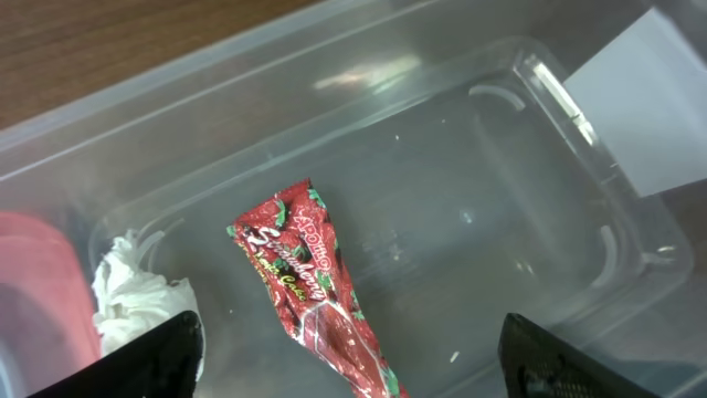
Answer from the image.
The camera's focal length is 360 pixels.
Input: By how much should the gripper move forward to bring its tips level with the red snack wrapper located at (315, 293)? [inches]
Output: 3.4
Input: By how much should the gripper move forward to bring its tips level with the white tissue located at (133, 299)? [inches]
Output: 2.7
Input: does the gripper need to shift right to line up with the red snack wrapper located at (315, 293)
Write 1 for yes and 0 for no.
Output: 0
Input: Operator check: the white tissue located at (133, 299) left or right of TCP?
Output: left
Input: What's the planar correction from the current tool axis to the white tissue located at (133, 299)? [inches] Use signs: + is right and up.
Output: -4.3, -1.9
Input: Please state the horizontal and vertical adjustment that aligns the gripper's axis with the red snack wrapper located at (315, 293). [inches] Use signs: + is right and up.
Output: -0.8, -2.3
